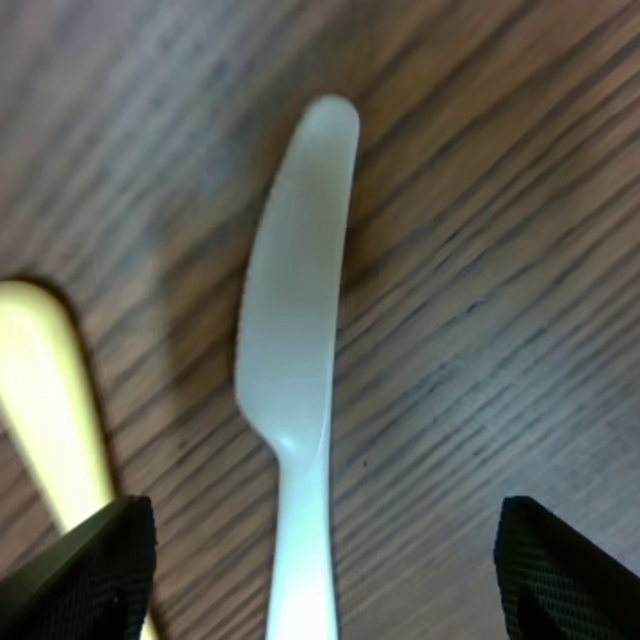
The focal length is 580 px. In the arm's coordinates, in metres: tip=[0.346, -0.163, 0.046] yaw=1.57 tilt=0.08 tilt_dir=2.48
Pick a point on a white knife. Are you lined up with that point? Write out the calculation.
White knife: pixel (287, 331)
Spot straight below the gripper: (306, 391)
Error right in the picture: about -0.004 m
Error up in the picture: about 0.016 m
Picture right, in the arm's axes = (cos(yaw), sin(yaw)) = (cos(1.57), sin(1.57)) = (0.001, 1.000)
Picture up, in the arm's axes = (-sin(yaw), cos(yaw)) = (-1.000, 0.001)
Move = error right * picture right + error up * picture up = -0.004 * (0.001, 1.000) + 0.016 * (-1.000, 0.001) = (-0.016, -0.004) m
New position = tip + move = (0.346, -0.163) + (-0.016, -0.004) = (0.330, -0.167) m
Length of the move = sqrt((-0.016)^2 + (-0.004)^2) = 0.016 m
Lined up (within 0.02 m)? 0.016 < 0.02, so yes
